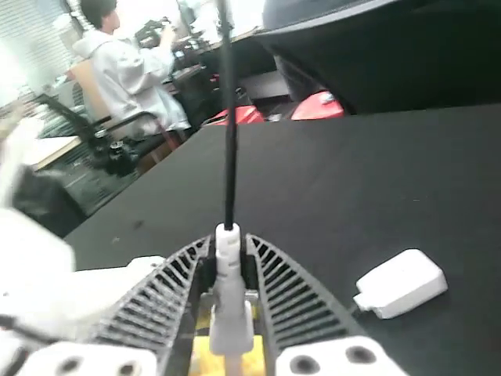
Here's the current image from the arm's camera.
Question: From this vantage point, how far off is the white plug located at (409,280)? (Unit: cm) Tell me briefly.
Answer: Measured from the camera, the white plug located at (409,280) is 24.5 cm away.

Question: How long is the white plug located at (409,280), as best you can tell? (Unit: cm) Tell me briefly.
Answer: The span of the white plug located at (409,280) along its longest direction is 6.0 cm.

